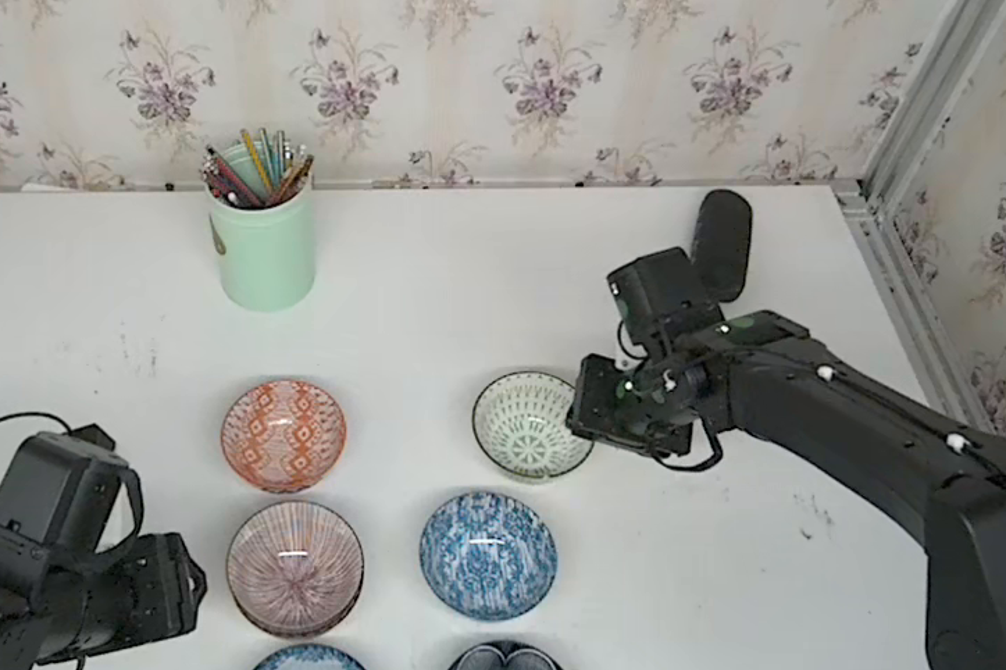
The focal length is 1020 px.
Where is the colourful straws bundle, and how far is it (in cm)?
(278, 167), 106.4 cm
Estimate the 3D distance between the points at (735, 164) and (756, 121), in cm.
7.0
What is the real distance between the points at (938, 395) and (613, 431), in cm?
45.6
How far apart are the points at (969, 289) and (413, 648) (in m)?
0.738
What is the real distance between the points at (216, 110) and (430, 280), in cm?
32.0
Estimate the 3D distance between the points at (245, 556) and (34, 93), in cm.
61.2
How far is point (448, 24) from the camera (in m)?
1.114
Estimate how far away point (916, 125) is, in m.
1.185
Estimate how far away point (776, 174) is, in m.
1.271
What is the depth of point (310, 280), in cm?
114.4
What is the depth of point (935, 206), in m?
1.183
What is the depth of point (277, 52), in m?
1.138
